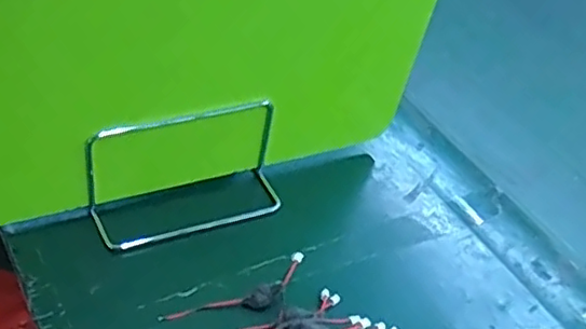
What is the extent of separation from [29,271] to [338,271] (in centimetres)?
22.9

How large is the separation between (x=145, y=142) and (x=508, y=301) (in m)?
0.29

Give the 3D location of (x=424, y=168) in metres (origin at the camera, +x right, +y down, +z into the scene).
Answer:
(0.108, 0.008, 0.587)

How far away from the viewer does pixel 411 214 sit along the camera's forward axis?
21.84 inches

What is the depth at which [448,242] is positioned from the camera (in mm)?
542

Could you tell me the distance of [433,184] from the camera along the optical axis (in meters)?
0.58

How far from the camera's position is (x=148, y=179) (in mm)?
501

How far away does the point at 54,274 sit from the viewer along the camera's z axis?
0.44 meters

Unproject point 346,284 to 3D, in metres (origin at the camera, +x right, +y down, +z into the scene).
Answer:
(0.038, 0.091, 0.490)

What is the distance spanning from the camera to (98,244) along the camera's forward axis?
471mm

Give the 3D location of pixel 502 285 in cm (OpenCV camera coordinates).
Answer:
(15.5, 9.5, 51.9)

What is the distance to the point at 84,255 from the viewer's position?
1.512 feet

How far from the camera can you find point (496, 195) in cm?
58.2

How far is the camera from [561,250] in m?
0.55

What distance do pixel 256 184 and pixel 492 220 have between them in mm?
195
